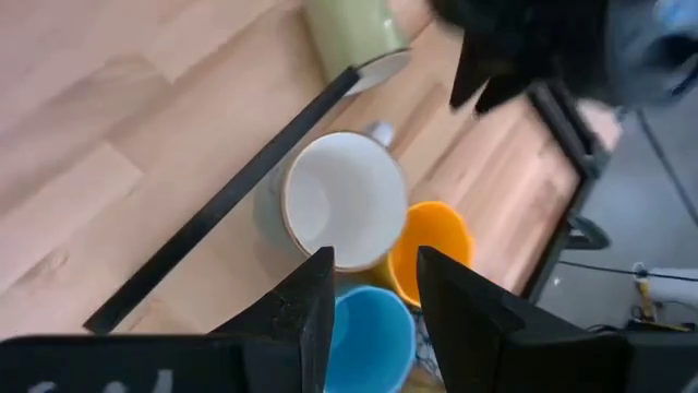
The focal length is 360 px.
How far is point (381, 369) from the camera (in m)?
0.280
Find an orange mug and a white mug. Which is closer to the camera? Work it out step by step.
Orange mug: pixel (434, 228), depth: about 32.6 cm
White mug: pixel (347, 167), depth: about 26.4 cm
Depths: 26.4 < 32.6
Answer: white mug
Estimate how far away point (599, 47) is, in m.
0.199
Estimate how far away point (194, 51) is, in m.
0.354
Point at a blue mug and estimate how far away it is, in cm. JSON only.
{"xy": [372, 350], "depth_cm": 29.6}
